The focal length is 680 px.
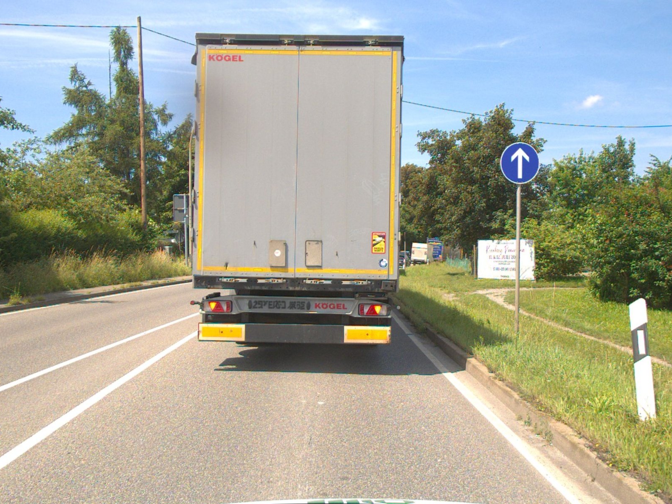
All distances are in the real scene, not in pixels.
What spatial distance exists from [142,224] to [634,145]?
32.5 metres

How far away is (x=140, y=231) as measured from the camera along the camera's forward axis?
33200mm

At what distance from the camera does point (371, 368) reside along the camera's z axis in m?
8.71

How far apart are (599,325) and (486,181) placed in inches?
834

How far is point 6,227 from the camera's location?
1923 cm

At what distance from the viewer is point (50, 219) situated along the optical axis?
22.6 meters

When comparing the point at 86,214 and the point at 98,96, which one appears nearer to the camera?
the point at 86,214

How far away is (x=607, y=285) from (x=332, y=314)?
15234 millimetres

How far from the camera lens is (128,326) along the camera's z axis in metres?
12.9

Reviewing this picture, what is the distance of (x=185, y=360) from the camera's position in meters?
9.09

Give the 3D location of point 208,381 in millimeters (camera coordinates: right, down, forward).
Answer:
(-1471, 1424, 7832)

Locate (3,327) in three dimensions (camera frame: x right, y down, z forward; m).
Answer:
(-6.19, 1.34, 12.54)

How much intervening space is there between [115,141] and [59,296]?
841 inches

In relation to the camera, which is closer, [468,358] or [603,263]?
[468,358]

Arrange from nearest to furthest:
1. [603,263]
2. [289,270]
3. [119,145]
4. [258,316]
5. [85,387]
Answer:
[85,387] → [289,270] → [258,316] → [603,263] → [119,145]

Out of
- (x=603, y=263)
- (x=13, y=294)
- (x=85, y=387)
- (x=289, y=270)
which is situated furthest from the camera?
(x=603, y=263)

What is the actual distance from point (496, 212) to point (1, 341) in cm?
2778

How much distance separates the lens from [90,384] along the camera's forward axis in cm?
740

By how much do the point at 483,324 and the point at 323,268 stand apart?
4.48m

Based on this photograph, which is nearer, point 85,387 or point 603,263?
point 85,387

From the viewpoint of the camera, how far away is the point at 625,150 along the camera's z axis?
148 ft

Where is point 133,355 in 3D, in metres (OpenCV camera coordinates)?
(-2.85, 1.38, 9.51)

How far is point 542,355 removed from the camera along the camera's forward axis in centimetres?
801
